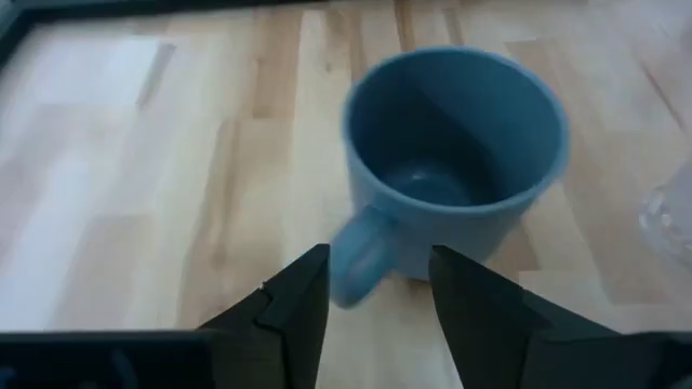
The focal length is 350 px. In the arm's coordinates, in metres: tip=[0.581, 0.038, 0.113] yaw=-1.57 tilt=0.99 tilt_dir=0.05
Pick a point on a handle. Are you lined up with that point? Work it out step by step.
Handle: at (356, 257)
Where the gripper would land if lowered straight down: (382, 336)
Error right in the image: about -0.008 m
Error up in the image: about 0.007 m
Image right, in the arm's axes = (cos(yaw), sin(yaw)) = (cos(-1.57), sin(-1.57)) = (0.001, -1.000)
Image up, in the arm's axes = (-sin(yaw), cos(yaw)) = (1.000, 0.001)
Move = error right * image right + error up * image up = -0.008 * (0.001, -1.000) + 0.007 * (1.000, 0.001) = (0.007, 0.008) m
Target = tip + move = (0.581, 0.038) + (0.007, 0.008) = (0.588, 0.046) m
Distance to move = sqrt(0.007^2 + 0.008^2) = 0.011 m
Lined up (within 0.02 m)? 0.011 < 0.02, so yes
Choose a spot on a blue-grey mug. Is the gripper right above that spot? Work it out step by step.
Blue-grey mug: at (460, 162)
Where the gripper would land if lowered straight down: (382, 336)
Error right in the image: about 0.048 m
Error up in the image: about 0.081 m
Image right, in the arm's axes = (cos(yaw), sin(yaw)) = (cos(-1.57), sin(-1.57)) = (0.001, -1.000)
Image up, in the arm's axes = (-sin(yaw), cos(yaw)) = (1.000, 0.001)
Move = error right * image right + error up * image up = 0.048 * (0.001, -1.000) + 0.081 * (1.000, 0.001) = (0.081, -0.048) m
Target = tip + move = (0.581, 0.038) + (0.081, -0.048) = (0.662, -0.010) m
Distance to move = sqrt(0.081^2 + (-0.048)^2) = 0.094 m
Lined up (within 0.02 m)? 0.094 >= 0.02, so no
